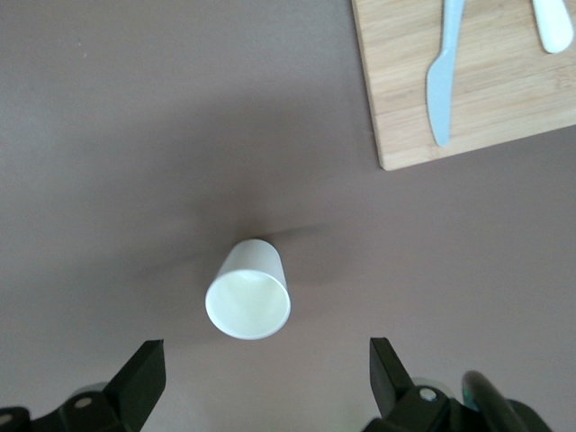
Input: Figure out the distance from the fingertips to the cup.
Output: Around 0.210m
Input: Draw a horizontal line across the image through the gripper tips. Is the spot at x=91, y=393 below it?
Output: Yes
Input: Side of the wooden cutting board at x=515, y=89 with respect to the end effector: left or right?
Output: Right
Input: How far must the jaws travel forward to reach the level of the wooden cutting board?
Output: Around 0.163m
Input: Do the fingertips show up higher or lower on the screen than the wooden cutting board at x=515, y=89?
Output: Lower
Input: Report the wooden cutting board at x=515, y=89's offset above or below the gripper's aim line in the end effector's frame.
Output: 0.157m up
